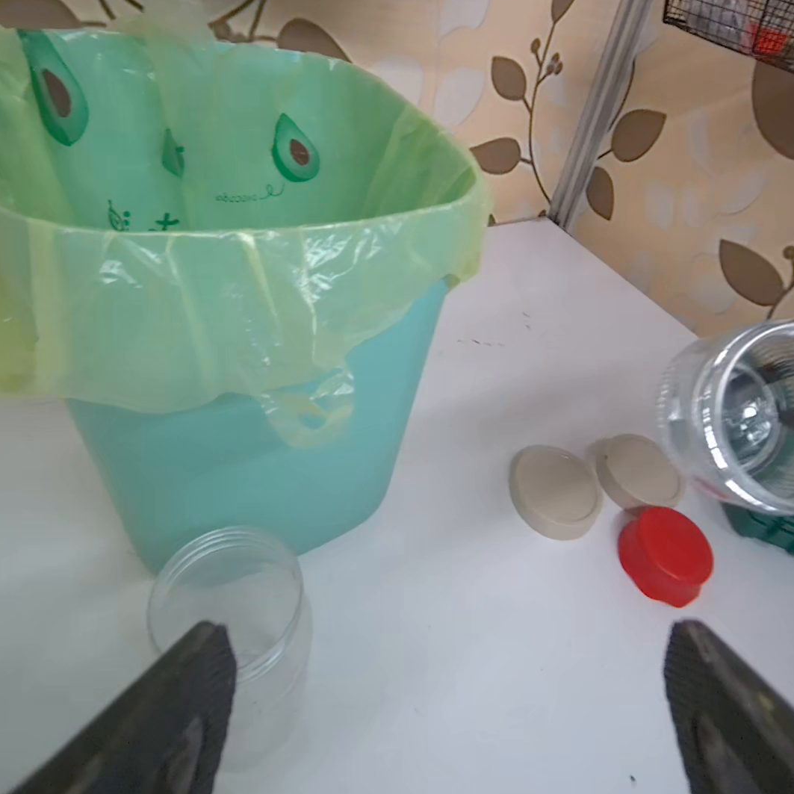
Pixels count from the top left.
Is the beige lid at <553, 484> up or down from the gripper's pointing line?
The gripper should go down.
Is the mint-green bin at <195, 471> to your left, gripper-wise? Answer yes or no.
yes
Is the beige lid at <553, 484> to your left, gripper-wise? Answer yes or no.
no
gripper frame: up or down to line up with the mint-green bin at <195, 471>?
Move the gripper down.
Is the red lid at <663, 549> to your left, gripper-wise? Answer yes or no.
no
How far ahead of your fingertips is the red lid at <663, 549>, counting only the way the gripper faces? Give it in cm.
Approximately 23 cm.
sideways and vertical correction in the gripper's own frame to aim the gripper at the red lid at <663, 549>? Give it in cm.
The gripper should go 17 cm right and 22 cm down.
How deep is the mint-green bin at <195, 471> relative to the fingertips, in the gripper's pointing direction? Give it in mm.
The mint-green bin at <195, 471>: 132 mm.
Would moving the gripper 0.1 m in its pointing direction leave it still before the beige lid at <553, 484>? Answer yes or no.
yes
